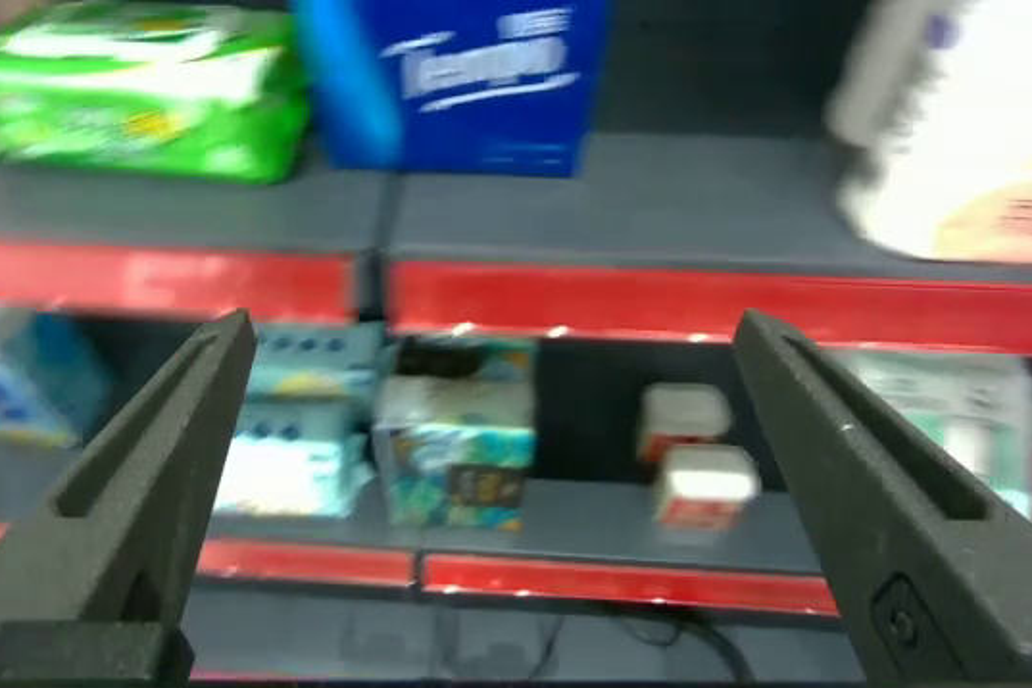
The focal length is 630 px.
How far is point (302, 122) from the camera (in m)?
0.394
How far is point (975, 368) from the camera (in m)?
0.637
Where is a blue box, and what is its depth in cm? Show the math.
Position in the image: (454, 87)
Opposite edges: (314, 88), (594, 88)
Size in the image = 594 − 314 = 280 px
Physical size ≈ 15.8 cm
Depth = focal length × physical size ÷ size in the image = 630 × 15.8 ÷ 280 = 35.5 cm
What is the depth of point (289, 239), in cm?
35.0
